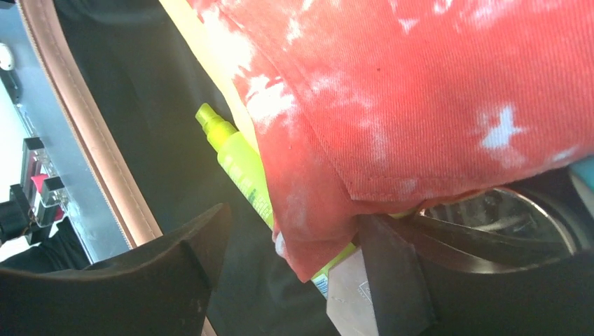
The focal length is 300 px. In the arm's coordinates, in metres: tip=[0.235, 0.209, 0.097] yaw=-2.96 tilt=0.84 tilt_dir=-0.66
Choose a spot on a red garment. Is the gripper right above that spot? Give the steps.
Red garment: pixel (419, 98)
Where the gripper would land: (293, 209)
Gap right in the picture: about 0.052 m
Gap up in the picture: about 0.055 m
Picture right, in the arm's axes = (cos(yaw), sin(yaw)) = (cos(-2.96), sin(-2.96)) = (-0.984, -0.181)
Picture up, in the arm's axes = (-sin(yaw), cos(yaw)) = (0.181, -0.984)
Move = gap right * picture right + gap up * picture up = 0.052 * (-0.984, -0.181) + 0.055 * (0.181, -0.984) = (-0.041, -0.064) m
Target = tip + move = (0.235, 0.209) + (-0.041, -0.064) = (0.194, 0.145) m
Distance to move = sqrt((-0.041)^2 + (-0.064)^2) = 0.076 m
Lined up (within 0.02 m)? 0.076 >= 0.02, so no
